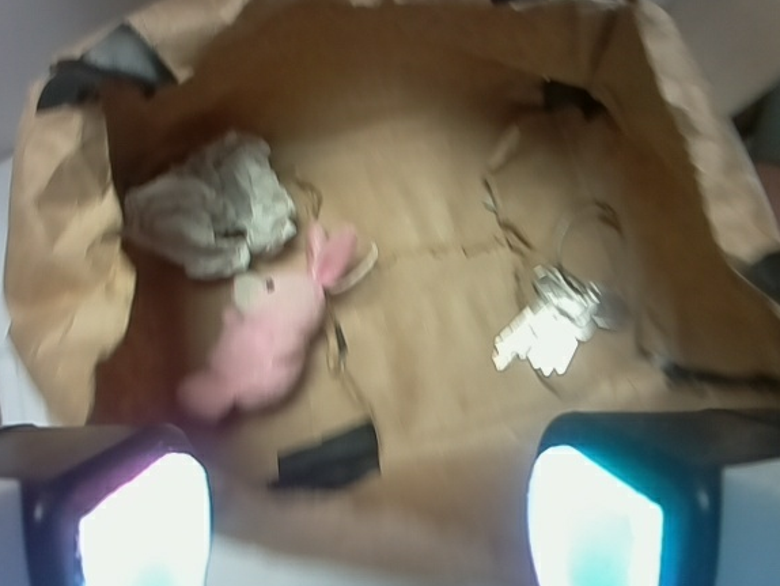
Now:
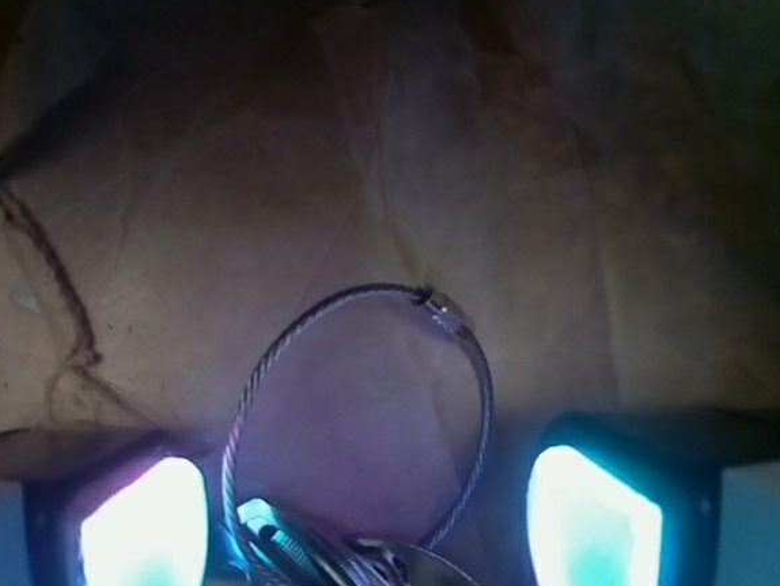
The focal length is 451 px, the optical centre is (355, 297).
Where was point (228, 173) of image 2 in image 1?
[539, 175]
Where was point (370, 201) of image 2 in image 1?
[581, 182]
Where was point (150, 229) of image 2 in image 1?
[517, 191]
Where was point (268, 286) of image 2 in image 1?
[551, 206]
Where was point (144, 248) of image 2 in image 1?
[516, 196]
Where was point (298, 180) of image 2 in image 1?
[560, 177]
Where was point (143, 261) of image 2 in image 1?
[516, 199]
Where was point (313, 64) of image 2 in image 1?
[564, 143]
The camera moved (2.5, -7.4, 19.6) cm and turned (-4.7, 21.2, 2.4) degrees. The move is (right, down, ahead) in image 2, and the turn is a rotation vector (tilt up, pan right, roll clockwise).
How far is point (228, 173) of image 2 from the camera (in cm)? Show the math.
In image 1: (539, 175)
Lens distortion: small
Without the rotation = (539, 175) rotated by (4.7, -21.2, -2.4) degrees = (359, 141)
Parallax in x = 359 - 228 = 131 px
Pixels from centre = 359 - 355 = 4 px
Depth = (focal length * move right - pixels from centre * move ahead) / parallax = (451 * 2.5 - 4 * 19.6) / 131 = (1127.5 - 78.4) / 131 = 1049.1 / 131 = 8.0 cm
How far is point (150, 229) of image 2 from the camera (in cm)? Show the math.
In image 1: (517, 191)
Lens distortion: small
Without the rotation = (517, 191) rotated by (4.7, -21.2, -2.4) degrees = (340, 155)
Parallax in x = 340 - 150 = 190 px
Pixels from centre = 340 - 355 = -15 px
Depth = (focal length * move right - pixels from centre * move ahead) / parallax = (451 * 2.5 - (-15) * 19.6) / 190 = (1127.5 - (-294)) / 190 = 1421.5 / 190 = 7.5 cm
